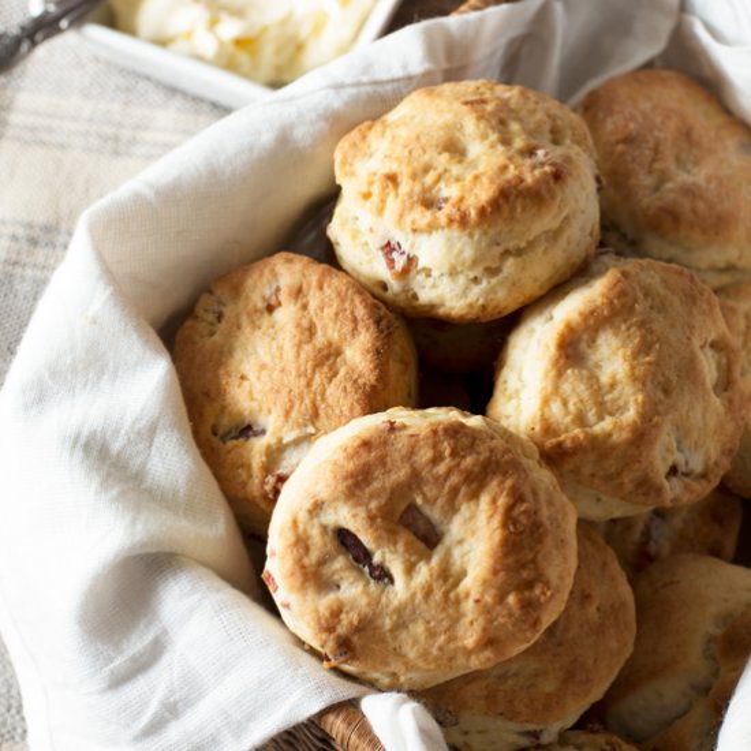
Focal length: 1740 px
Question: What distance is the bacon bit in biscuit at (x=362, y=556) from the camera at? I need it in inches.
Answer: 14.7 inches or so.

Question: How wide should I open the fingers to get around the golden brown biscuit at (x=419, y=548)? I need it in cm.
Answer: That'd be about 6.6 centimetres.

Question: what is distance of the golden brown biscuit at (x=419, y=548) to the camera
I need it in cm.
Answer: It's about 37.2 centimetres away.

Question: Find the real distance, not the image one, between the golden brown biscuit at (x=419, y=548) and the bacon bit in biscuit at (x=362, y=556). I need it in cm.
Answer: Approximately 1.2 centimetres.

